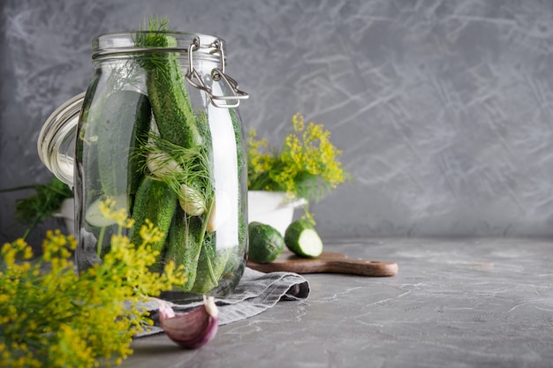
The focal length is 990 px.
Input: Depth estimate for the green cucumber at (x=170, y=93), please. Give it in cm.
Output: The green cucumber at (x=170, y=93) sits 73.5 cm from the camera.
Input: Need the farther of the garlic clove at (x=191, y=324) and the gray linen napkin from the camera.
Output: Between the gray linen napkin and the garlic clove at (x=191, y=324), the one that lies farther from the camera is the gray linen napkin.
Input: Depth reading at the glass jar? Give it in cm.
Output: From where the picture was taken, the glass jar is about 72.8 cm away.
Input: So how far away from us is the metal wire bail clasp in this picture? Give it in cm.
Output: From the viewpoint of this photo, the metal wire bail clasp is 77.0 cm away.
